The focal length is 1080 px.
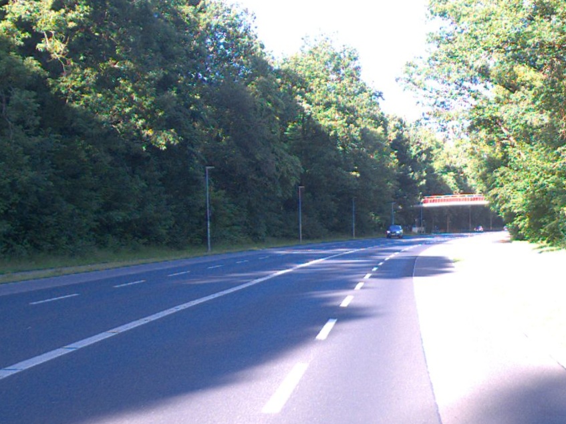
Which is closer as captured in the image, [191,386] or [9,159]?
[191,386]

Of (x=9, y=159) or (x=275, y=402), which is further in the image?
(x=9, y=159)

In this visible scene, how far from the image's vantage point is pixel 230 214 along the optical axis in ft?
266

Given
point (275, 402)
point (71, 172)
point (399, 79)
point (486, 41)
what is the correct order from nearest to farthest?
point (275, 402)
point (486, 41)
point (71, 172)
point (399, 79)

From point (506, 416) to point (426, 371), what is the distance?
2968 mm

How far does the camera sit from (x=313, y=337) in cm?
1527

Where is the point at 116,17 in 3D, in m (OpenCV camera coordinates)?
(-7.09, -8.02, 47.87)

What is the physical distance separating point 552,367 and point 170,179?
61715 mm

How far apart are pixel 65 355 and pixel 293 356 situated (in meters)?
2.69

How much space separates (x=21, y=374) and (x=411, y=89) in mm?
64538

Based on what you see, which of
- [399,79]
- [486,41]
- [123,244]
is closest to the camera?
[486,41]

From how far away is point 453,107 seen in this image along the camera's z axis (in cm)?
7868

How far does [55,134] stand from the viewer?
5199 centimetres

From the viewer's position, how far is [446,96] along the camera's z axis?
247 feet

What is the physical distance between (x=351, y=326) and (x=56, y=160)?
3563cm

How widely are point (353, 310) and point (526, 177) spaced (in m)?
48.6

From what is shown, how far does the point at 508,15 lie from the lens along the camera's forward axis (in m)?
38.0

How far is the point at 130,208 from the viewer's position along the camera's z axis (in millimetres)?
61690

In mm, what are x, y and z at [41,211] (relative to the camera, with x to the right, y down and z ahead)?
(-10559, -31, 49287)

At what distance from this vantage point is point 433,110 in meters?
73.2

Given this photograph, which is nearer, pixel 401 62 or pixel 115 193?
pixel 115 193

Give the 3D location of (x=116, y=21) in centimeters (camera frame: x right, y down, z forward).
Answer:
(-717, -794, 4843)

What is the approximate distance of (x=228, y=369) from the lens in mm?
11947
